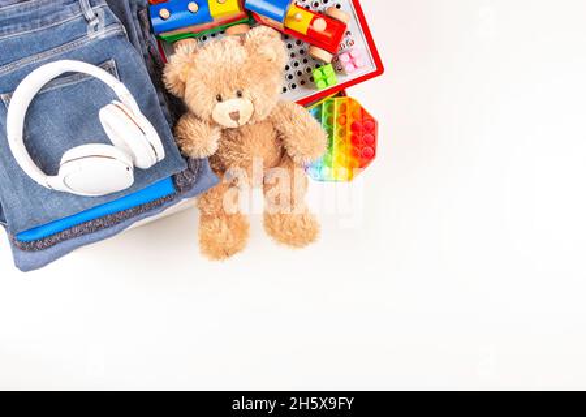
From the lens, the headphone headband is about 1.1 m away.
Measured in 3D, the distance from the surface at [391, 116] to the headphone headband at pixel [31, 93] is 0.6 m.
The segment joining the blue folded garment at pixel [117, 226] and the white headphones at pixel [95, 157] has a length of 0.2 m.
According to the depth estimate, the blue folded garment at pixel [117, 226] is 1.2 m from the camera.
